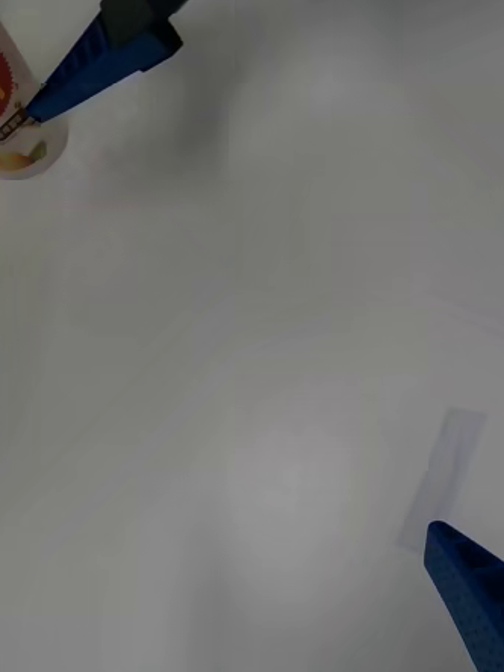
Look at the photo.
**Question:** What's the z-distance of the point at (76, 642) from the camera (inches)? Round it.
**Answer:** 12

**Question:** Say whether the point at (217, 510) sits closer to the lens than the point at (503, 647) does. (Y/N)
**Answer:** N

**Question:** The point at (342, 129) — depth (inches)? Round it.
**Answer:** 16

**Question:** Can you measure the point at (194, 87) to the point at (342, 129) (inches)? Round it.
**Answer:** 5

**Question:** Is distance camera to the point at (31, 324) smaller than 30 inches? (Y/N)
**Answer:** Y

**Question:** What is the depth value of the point at (491, 309) (inches)? Round it.
**Answer:** 14

**Question:** The point at (194, 87) — depth (inches)? Round it.
**Answer:** 17

